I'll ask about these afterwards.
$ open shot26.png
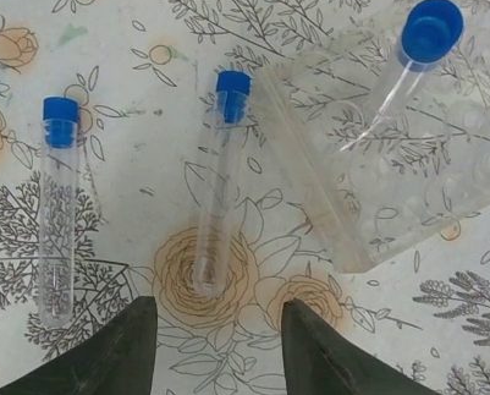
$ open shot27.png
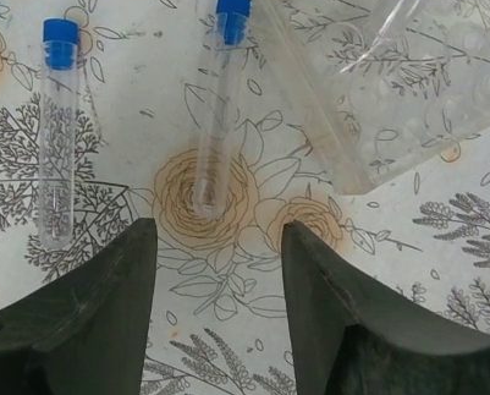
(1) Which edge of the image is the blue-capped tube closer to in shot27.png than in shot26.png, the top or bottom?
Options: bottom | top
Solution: top
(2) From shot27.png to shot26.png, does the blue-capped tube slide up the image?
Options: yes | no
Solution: no
